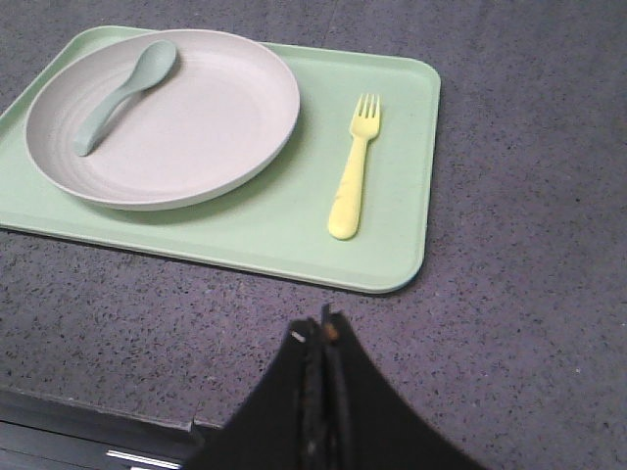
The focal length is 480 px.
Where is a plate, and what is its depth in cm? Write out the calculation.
Position in the image: (186, 141)
Edge pixels: (30, 157), (296, 84)
Apparent size = sqrt((296 - 30)^2 + (157 - 84)^2) = 276 px
Real size: about 21.9 cm
Depth = focal length * real size / apparent size = 480 * 21.9 / 276 = 38.1 cm
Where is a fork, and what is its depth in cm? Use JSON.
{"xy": [366, 117], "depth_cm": 43.6}
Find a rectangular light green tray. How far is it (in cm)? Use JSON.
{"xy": [266, 227], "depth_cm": 36.2}
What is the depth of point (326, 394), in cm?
9.5
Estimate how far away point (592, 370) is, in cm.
29.1
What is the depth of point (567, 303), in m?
0.32
